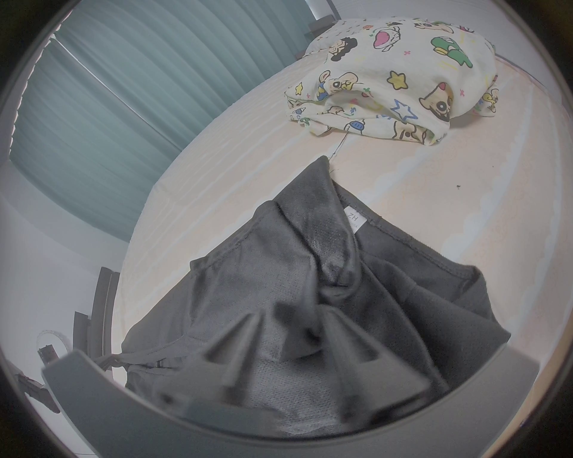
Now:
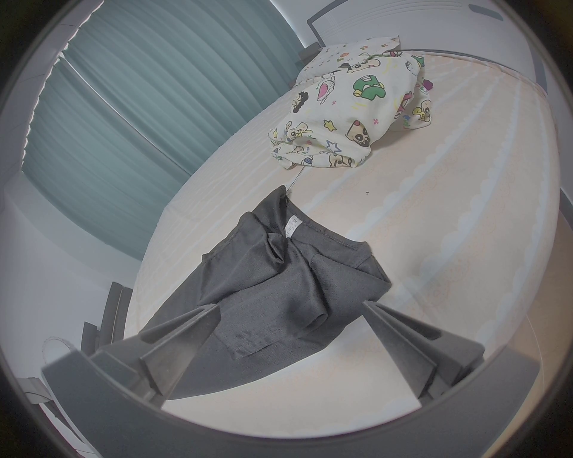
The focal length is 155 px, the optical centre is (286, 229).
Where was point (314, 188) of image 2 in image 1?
[374, 165]
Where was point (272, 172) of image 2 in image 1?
[292, 140]
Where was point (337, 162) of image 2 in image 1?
[404, 133]
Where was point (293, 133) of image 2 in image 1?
[336, 84]
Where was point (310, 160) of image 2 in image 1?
[360, 125]
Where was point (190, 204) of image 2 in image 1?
[179, 181]
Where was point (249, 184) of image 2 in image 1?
[257, 155]
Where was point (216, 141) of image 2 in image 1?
[211, 114]
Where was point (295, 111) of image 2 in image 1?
[334, 59]
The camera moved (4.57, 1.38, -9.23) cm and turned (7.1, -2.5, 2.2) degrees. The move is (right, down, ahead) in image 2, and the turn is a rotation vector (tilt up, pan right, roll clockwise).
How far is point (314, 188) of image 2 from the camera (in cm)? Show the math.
Match in image 1: (374, 165)
Lens distortion: too large to triangulate
Depth by eye ≈ 22.6 cm
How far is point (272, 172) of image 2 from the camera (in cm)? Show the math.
Match in image 1: (292, 140)
Lens distortion: too large to triangulate
Depth by eye ≈ 32.5 cm
